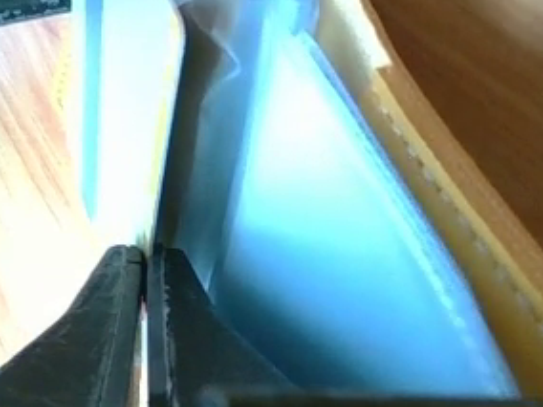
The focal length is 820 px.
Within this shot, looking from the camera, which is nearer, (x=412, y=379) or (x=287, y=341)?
(x=412, y=379)

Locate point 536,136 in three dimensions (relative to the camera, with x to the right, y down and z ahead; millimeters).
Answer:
(29, -8, 99)

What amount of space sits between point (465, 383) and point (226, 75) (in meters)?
0.05

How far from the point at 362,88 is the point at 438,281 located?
0.084ft

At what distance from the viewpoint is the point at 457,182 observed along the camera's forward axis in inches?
3.59

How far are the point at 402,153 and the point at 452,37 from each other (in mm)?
19

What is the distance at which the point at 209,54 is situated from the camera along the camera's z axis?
112 millimetres

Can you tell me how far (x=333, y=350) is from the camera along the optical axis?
10.8cm

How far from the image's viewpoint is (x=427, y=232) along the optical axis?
0.302 feet

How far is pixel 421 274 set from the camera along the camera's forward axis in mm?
92

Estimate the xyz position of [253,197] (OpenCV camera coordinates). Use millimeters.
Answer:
(-3, -1, 119)

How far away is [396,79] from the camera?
0.10 meters

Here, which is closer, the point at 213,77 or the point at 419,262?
the point at 419,262

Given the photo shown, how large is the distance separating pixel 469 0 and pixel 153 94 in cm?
4.6

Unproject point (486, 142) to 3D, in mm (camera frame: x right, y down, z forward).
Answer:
(26, -8, 105)

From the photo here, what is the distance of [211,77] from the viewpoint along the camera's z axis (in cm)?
11.4

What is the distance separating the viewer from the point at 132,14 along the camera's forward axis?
0.13 metres

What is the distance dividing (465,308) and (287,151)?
0.03m

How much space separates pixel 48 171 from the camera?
0.24m
